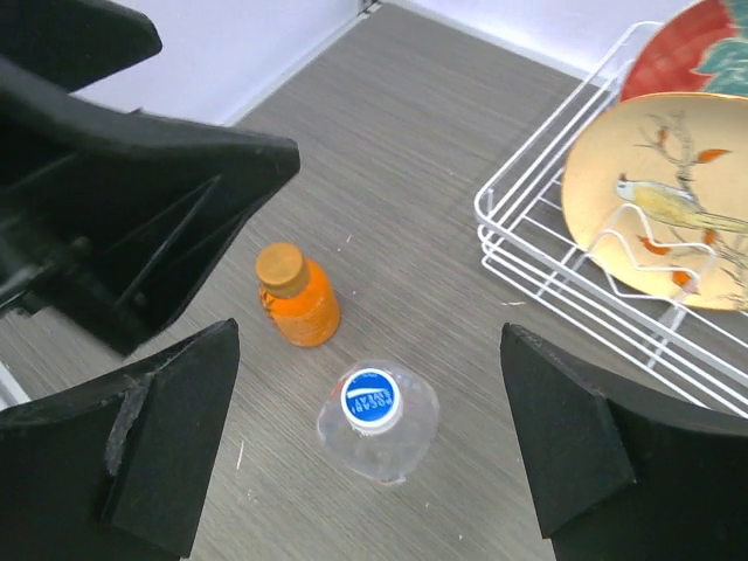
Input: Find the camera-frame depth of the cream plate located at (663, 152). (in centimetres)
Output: 34.9 cm
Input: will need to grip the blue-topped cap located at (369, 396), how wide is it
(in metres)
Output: 0.029 m
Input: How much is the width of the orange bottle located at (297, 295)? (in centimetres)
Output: 5.8 cm
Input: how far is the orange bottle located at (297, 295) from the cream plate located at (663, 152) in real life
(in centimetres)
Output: 30.6 cm
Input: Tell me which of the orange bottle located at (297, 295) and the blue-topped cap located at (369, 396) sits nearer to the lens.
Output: the blue-topped cap
